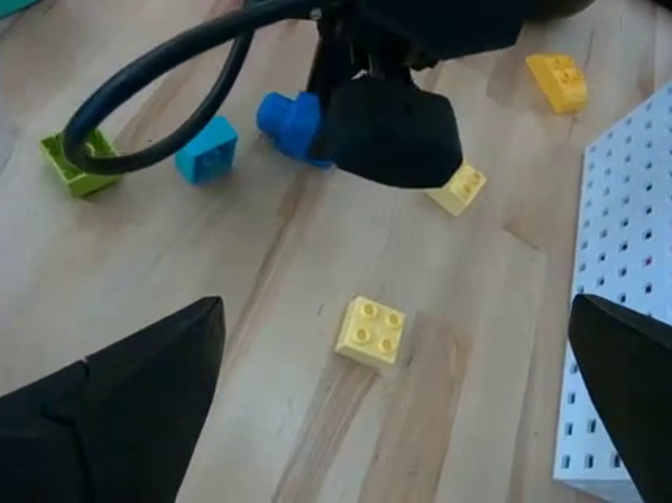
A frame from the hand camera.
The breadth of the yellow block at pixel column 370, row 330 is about 3.5cm.
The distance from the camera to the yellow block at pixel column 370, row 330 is 29.3cm.
